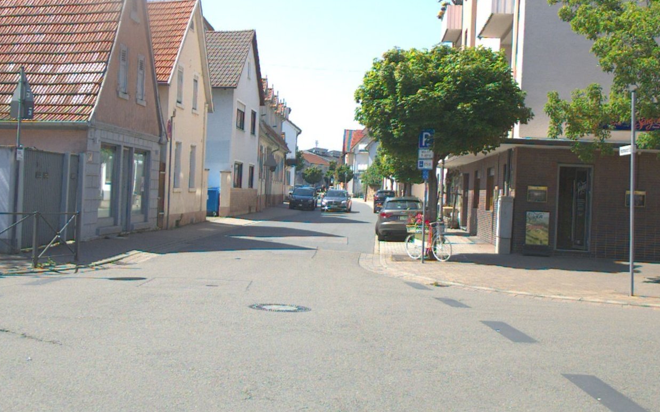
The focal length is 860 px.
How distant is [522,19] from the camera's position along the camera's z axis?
919 inches

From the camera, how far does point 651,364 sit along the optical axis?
26.7 feet

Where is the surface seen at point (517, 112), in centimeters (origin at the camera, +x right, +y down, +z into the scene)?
(445, -211, 2055)

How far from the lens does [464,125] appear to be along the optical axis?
19983mm

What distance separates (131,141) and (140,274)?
9.83 m

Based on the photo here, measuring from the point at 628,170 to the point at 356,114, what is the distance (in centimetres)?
720

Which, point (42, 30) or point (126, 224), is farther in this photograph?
point (126, 224)

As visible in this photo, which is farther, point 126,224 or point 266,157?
point 266,157

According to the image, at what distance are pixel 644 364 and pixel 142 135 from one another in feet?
62.7

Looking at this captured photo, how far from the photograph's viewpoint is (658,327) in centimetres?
1064

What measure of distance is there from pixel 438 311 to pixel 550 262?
1021cm

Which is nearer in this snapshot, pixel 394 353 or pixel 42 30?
pixel 394 353

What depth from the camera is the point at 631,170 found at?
2283 cm

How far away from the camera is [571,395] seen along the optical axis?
6621mm

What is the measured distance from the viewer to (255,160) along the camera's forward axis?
159 feet

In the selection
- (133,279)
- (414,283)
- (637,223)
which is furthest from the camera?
(637,223)

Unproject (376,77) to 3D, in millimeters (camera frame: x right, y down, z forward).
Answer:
(1161, -3071, 21481)

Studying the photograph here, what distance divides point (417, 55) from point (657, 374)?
45.2 ft

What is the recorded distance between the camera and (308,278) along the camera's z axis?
15438 mm

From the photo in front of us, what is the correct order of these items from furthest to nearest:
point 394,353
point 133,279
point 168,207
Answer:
point 168,207 > point 133,279 > point 394,353

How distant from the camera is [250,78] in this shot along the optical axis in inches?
1779

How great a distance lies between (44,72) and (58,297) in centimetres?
1254

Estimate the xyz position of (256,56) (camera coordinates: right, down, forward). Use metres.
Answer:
(-3.96, -7.66, 45.74)
